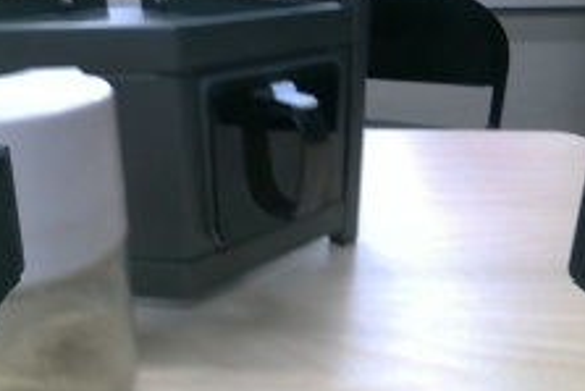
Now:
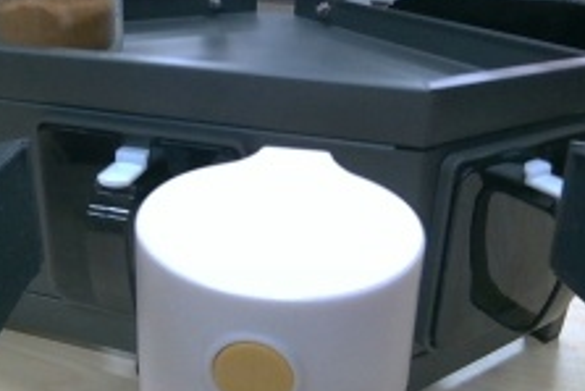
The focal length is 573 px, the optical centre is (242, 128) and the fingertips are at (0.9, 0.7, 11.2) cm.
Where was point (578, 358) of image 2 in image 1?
[368, 252]
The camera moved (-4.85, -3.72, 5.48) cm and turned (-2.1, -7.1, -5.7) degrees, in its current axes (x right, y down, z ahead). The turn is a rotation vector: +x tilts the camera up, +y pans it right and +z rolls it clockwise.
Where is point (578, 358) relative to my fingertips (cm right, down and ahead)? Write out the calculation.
In image 1: (368, 252)
Lens distortion: small
With the camera's turn undone = (368, 252) rotated by (2.1, 7.1, 5.7) degrees = (431, 250)
Parallax in x = 431 - 578 = -147 px
Pixels from centre = 431 - 242 = 189 px
Depth = (focal length * move right - pixels from centre * move ahead) / parallax = (573 * (-4.85) - 189 * 5.48) / (-147) = (-2779.05 - 1035.72) / (-147) = -3814.77 / (-147) = 26.0 cm
Right of the camera: about 15.4 cm
Down from the camera: about 10.5 cm
From the fingertips = (right, down, depth) - fingertips = (15.4, 10.5, 26.0) - (0.9, 0.7, 11.2) = (14.5, 9.8, 14.8) cm
Is that point where the fingertips would close? no
